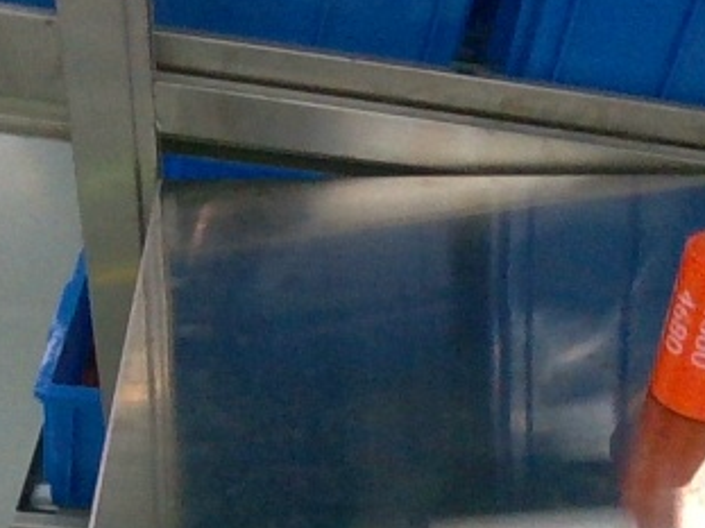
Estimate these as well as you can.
[request] How far away does the spot at (617, 55) sit from the point where this was shot (metres)?
[reply] 0.817 m
[request] What's the distance between the spot at (64, 91) and the spot at (121, 46) (metres)?
[reply] 0.087 m
[request] camera to the spot at (631, 100) distance pls
Report lengths in metres.
[reply] 0.797 m
[request] How much distance separates the camera from the spot at (483, 175) (metres)?
[reply] 0.748 m
[request] Tell me the distance between the camera and the spot at (121, 46). Report lengths in metres.
[reply] 0.666 m
[request] How far does the spot at (436, 128) lie from the point of view of this shot (metres)?
[reply] 0.743 m
[request] Quick check: how far is the spot at (275, 517) from the spot at (617, 55) (metres)?
[reply] 0.582 m
[request] Need the closer of the spot at (275, 517) and the spot at (64, 91) to the camera.
[reply] The spot at (275, 517)
